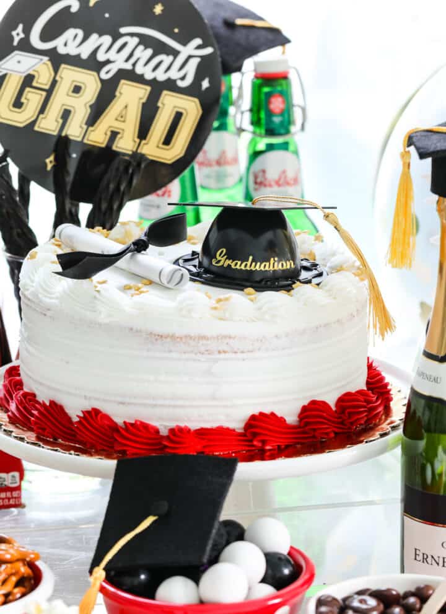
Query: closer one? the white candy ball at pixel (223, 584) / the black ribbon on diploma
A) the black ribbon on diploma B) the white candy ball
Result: B
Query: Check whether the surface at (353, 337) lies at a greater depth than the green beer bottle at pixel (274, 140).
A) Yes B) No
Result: B
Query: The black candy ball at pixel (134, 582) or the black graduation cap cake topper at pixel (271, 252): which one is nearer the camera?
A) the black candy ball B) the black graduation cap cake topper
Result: A
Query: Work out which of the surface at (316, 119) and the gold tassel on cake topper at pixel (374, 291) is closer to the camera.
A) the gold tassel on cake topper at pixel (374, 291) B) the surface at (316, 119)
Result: A
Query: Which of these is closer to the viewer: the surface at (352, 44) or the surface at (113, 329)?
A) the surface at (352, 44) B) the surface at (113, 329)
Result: B
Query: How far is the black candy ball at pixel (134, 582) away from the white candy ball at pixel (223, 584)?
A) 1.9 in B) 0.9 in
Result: A
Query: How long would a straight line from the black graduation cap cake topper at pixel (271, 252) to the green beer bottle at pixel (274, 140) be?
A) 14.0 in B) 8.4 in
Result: A
